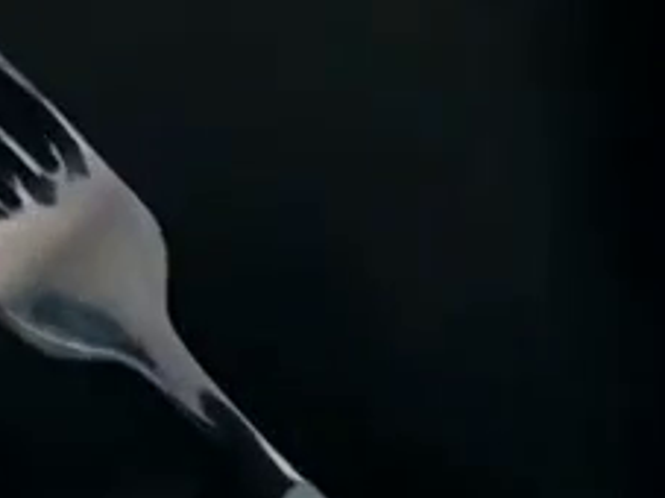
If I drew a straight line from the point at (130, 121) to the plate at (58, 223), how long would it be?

No plate in this image.

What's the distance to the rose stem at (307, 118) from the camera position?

Not in the image.

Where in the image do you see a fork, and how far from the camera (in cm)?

(30, 250), 10.0 cm

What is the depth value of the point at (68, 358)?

10.0 cm.

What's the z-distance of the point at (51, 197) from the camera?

10.1 cm.

